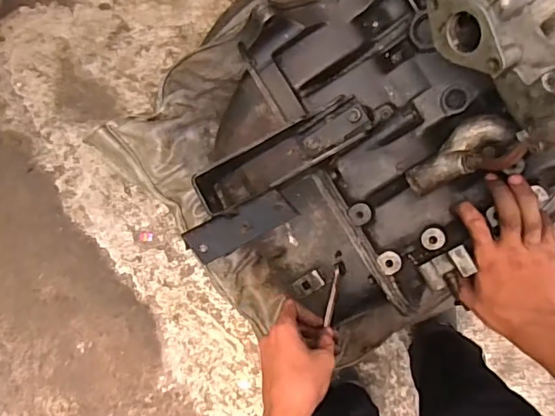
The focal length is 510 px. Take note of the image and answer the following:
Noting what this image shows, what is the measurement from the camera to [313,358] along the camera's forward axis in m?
0.48

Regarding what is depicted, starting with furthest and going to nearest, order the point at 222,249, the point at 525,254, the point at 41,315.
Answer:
the point at 41,315 > the point at 525,254 > the point at 222,249

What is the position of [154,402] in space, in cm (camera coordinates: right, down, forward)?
(-30.7, 48.4, 121.0)

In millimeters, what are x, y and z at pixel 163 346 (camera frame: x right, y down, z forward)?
(-287, 346, 1232)

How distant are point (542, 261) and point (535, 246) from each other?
0.02 metres

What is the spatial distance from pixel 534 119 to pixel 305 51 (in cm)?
25.1

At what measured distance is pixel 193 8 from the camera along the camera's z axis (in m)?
1.32

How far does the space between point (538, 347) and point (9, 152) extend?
1.28m

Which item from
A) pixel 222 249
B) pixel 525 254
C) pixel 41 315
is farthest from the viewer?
pixel 41 315

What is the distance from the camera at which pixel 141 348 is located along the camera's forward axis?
1223 millimetres

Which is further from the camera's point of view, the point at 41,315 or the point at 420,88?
the point at 41,315

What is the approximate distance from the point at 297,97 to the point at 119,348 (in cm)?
89.7

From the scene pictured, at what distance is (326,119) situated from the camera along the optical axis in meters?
0.56

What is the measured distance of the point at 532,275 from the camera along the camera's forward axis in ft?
1.71

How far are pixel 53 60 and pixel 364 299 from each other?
1.12 meters

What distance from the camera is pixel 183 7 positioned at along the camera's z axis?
131.4 centimetres

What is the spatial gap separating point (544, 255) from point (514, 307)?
60 mm

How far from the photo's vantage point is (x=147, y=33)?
1325 mm

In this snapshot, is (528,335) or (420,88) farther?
(420,88)

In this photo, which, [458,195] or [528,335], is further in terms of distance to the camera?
[458,195]

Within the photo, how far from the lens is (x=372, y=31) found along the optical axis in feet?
1.96

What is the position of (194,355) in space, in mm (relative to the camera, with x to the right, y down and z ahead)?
(-213, 376, 1252)

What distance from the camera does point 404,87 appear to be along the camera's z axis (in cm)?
57.2
